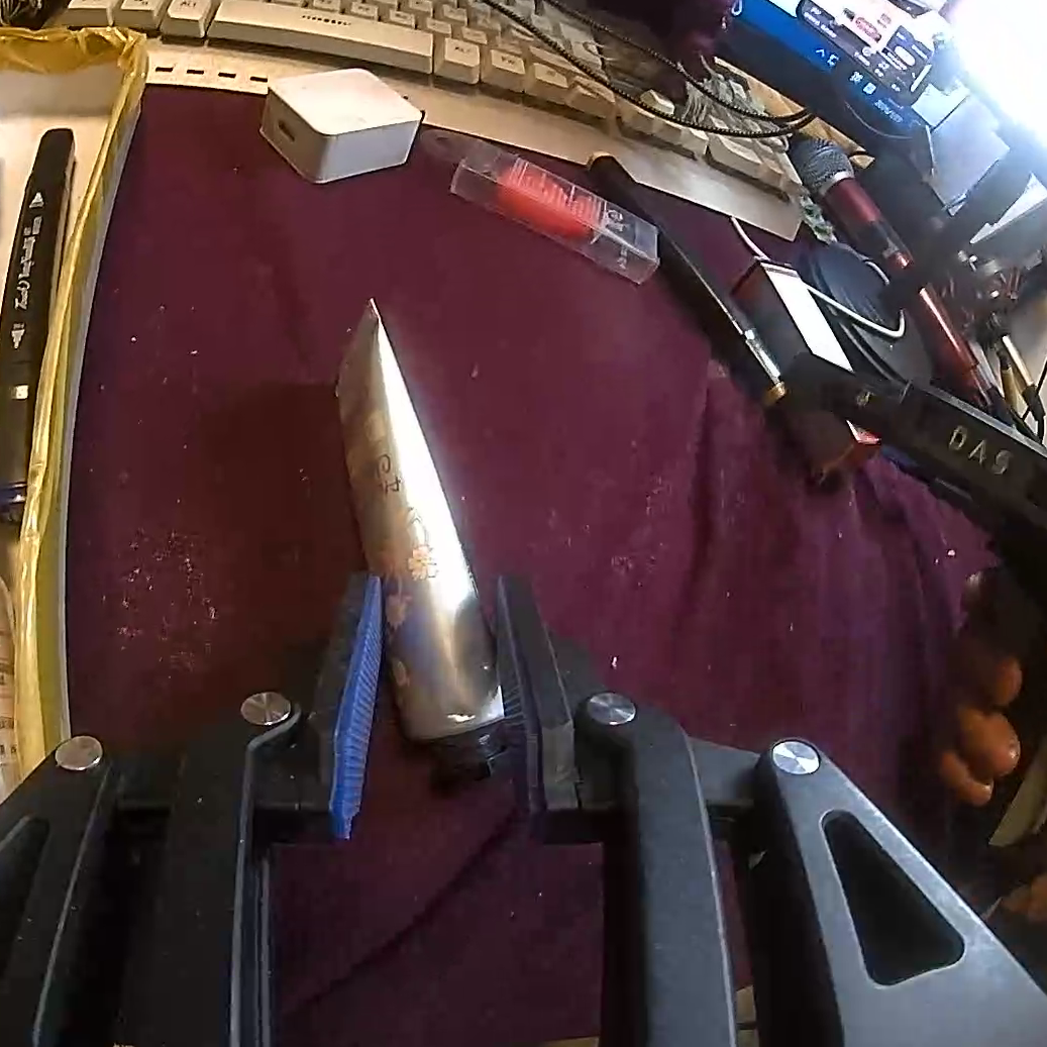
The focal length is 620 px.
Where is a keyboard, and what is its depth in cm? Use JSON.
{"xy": [328, 2], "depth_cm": 24.1}
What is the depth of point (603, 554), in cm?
16.4
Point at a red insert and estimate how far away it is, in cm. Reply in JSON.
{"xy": [549, 209], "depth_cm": 22.5}
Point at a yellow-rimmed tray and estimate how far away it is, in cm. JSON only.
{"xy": [66, 396], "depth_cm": 11.6}
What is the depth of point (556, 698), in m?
0.08
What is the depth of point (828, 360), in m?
0.20
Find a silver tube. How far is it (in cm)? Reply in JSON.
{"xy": [409, 517], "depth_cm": 12.6}
